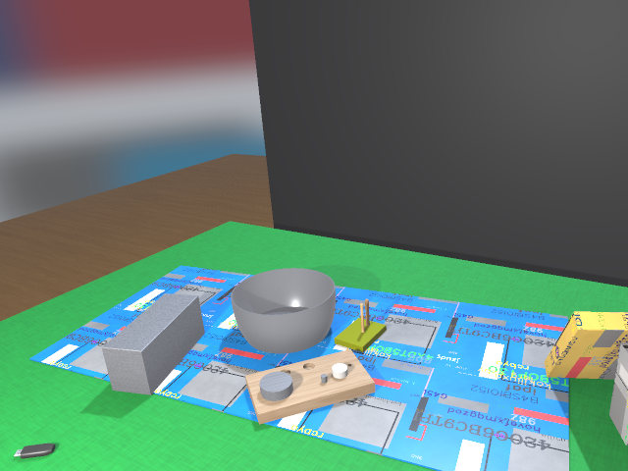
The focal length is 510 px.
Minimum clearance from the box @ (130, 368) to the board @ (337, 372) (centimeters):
10.6 centimetres
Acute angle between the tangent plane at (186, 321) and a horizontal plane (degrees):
90 deg
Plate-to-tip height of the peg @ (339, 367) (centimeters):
0.8 centimetres
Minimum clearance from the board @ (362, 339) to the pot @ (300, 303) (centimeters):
1.4 centimetres
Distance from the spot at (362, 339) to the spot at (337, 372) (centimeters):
9.6 centimetres
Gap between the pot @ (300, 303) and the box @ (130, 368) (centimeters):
4.7 centimetres
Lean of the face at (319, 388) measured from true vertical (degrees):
89 deg
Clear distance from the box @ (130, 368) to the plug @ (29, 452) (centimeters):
9.3 centimetres
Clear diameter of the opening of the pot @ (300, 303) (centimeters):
13.9 centimetres
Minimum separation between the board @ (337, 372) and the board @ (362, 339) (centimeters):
1.8 centimetres
